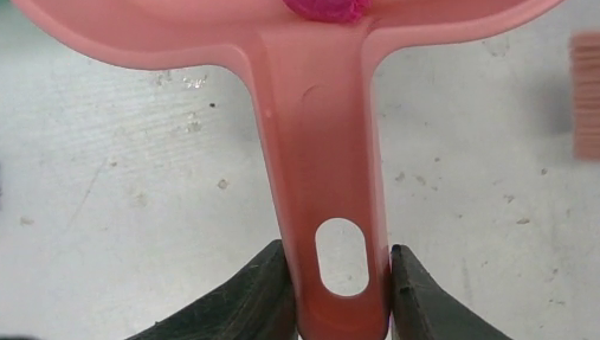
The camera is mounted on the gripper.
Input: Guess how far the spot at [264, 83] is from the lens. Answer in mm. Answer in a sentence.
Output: Looking through the camera, the spot at [264, 83] is about 107 mm away.
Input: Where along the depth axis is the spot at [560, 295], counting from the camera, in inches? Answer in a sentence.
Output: In this image, the depth of the spot at [560, 295] is roughly 16.3 in.
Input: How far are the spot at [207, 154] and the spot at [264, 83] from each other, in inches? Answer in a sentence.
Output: The Euclidean distance from the spot at [207, 154] to the spot at [264, 83] measures 11.3 in.
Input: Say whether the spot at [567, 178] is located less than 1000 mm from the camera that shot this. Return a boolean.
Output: true
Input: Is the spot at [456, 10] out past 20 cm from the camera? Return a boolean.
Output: false
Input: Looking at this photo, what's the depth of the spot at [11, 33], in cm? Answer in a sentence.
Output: The spot at [11, 33] has a depth from the camera of 37.6 cm.
